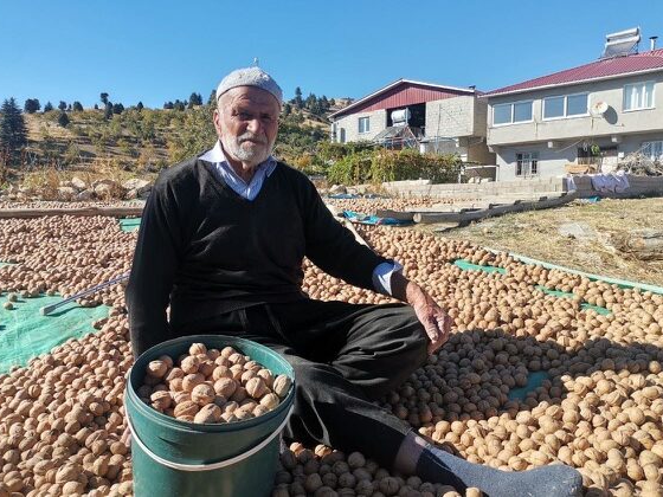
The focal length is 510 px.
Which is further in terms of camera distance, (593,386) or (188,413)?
(593,386)

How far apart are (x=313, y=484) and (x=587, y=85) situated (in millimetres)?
22037

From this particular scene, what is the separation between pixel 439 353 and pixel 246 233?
4.01 ft

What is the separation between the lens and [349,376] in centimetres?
204

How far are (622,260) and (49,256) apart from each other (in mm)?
5519

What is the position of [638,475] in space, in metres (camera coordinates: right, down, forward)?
(1.00, 0.74, 1.69)

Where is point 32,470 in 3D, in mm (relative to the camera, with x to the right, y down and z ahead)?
(-1028, 763, 1752)

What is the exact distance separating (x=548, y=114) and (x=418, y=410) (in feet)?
70.9

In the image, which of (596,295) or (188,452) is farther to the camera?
(596,295)

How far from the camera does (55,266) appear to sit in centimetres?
462

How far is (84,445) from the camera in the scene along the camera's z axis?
1909 mm

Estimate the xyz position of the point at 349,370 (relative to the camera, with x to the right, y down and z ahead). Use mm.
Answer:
(72, 486, 2038)

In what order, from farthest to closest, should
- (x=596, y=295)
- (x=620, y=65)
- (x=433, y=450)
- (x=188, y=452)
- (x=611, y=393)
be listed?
(x=620, y=65) > (x=596, y=295) > (x=611, y=393) > (x=433, y=450) > (x=188, y=452)

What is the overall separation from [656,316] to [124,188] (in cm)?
1016

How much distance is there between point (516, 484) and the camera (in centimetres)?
152

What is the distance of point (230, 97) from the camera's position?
2.20 meters

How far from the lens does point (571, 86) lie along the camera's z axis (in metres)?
20.4

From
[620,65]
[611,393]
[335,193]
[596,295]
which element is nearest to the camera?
[611,393]

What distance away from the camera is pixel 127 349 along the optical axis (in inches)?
107

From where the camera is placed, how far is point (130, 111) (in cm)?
4140

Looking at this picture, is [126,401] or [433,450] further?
[433,450]

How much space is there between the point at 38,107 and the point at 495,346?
50767 mm

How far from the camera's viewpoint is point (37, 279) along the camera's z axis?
4093mm
